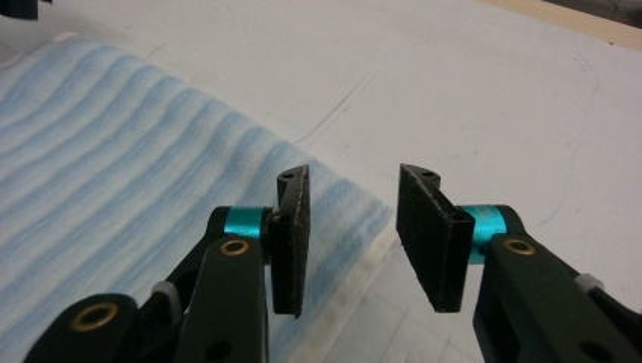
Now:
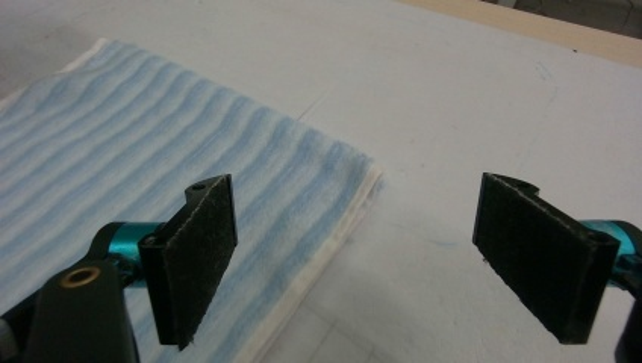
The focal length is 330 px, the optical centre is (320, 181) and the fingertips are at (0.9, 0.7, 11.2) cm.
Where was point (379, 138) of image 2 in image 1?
[427, 125]
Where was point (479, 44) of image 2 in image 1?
[516, 33]
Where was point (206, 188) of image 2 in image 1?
[296, 176]
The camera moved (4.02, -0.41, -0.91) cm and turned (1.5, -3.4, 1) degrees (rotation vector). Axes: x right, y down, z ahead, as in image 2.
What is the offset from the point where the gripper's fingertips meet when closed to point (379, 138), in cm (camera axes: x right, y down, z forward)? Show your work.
Same point in image 1: (427, 125)
Lens distortion: small
Without the rotation = (427, 125) rotated by (-1.5, 3.4, -1) degrees = (448, 131)
Parallax in x = 448 − 379 = 69 px
Pixels from centre = 448 − 320 = 128 px
Depth = (focal length × move right − pixels from centre × move ahead) ÷ parallax = (330 × 4.02 − 128 × (-0.91)) ÷ 69 = (1326.6 − (-116.48)) ÷ 69 = 1443.08 ÷ 69 = 20.9 cm
Right of the camera = (x − centre x) × depth ÷ focal length = (379 − 320) × 20.9 ÷ 330 = 3.7 cm
Down from the camera = (y − centre y) × depth ÷ focal length = (138 − 181) × 20.9 ÷ 330 = -2.7 cm
From the fingertips = (right, down, depth) − fingertips = (3.7, -2.7, 20.9) − (0.9, 0.7, 11.2) = (2.8, -3.4, 9.7) cm
Between the fingers? no
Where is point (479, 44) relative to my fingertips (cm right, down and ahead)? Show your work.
Same point in image 1: (516, 33)
Lens distortion: small
Without the rotation = (516, 33) rotated by (-1.5, 3.4, -1) degrees = (538, 34)
Parallax in x = 538 − 479 = 59 px
Pixels from centre = 538 − 320 = 218 px
Depth = (focal length × move right − pixels from centre × move ahead) ÷ parallax = (330 × 4.02 − 218 × (-0.91)) ÷ 59 = (1326.6 − (-198.38)) ÷ 59 = 1524.98 ÷ 59 = 25.8 cm
Right of the camera = (x − centre x) × depth ÷ focal length = (479 − 320) × 25.8 ÷ 330 = 12.4 cm
Down from the camera = (y − centre y) × depth ÷ focal length = (44 − 181) × 25.8 ÷ 330 = -10.7 cm
From the fingertips = (right, down, depth) − fingertips = (12.4, -10.7, 25.8) − (0.9, 0.7, 11.2) = (11.5, -11.4, 14.6) cm
Between the fingers? no
